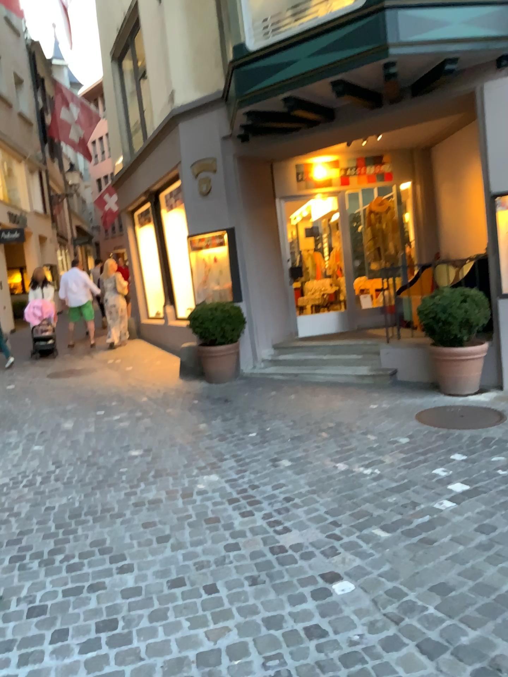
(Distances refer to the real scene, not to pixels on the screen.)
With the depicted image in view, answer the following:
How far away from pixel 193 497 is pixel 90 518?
632 millimetres

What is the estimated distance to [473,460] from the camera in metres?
3.81

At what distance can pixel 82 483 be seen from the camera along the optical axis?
13.0ft

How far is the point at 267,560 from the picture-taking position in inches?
107

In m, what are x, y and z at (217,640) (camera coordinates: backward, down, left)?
(-2.16, 1.18, 0.14)

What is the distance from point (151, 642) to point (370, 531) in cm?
125

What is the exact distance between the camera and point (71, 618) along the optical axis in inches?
92.5

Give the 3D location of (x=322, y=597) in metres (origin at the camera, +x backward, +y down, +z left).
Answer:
(-2.38, 1.12, -0.29)

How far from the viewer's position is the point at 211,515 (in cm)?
327

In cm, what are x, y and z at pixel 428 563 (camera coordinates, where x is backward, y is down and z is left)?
(-256, 106, -80)

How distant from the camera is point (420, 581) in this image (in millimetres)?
2422

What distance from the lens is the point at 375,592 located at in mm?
2377

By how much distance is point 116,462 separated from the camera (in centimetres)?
439

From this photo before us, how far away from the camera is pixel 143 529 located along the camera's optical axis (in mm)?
3154

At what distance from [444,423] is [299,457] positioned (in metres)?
1.39
